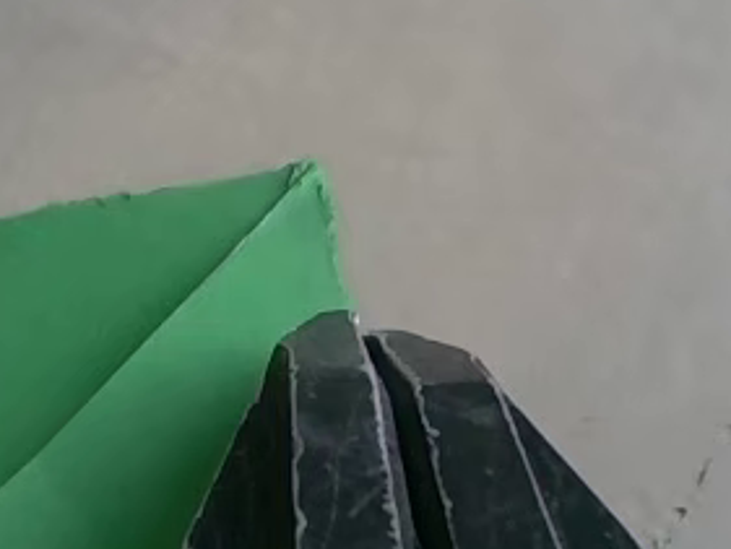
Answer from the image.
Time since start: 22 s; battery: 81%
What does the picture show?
A dark two-fingered gripper is beside the corner of a green, creased, paper-like item against a plain greyish background.
which one closer to camera, the spot at (349,433) or the point at (303,175)?
spot at (349,433)
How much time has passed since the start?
22 s
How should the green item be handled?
Gently, gripping it by an edge
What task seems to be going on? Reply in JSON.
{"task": "possibly gripping or moving a green paper-like item"}
